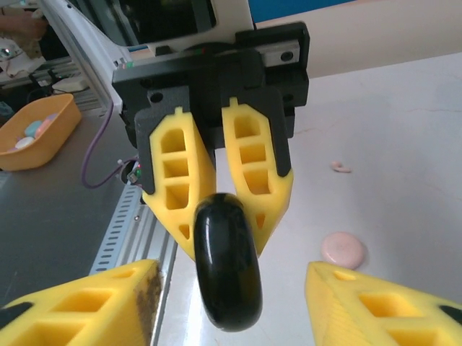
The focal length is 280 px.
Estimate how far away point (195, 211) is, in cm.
10.4
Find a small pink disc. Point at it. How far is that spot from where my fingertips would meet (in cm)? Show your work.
Where the fingertips would meet: at (233, 274), depth ≈ 9.4 cm
Small pink disc: at (343, 249), depth ≈ 34.0 cm
Ahead = object depth − fingertip depth = 34.0 − 9.4 = 24.6 cm
Right of the fingertips ≈ 13.5 cm
Down from the fingertips ≈ 5.8 cm
Total distance = √(ahead² + right² + down²) = √(24.6² + 13.5² + 5.8²) = 28.7 cm
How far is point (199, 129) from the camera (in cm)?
13.7
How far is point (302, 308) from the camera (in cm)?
32.2
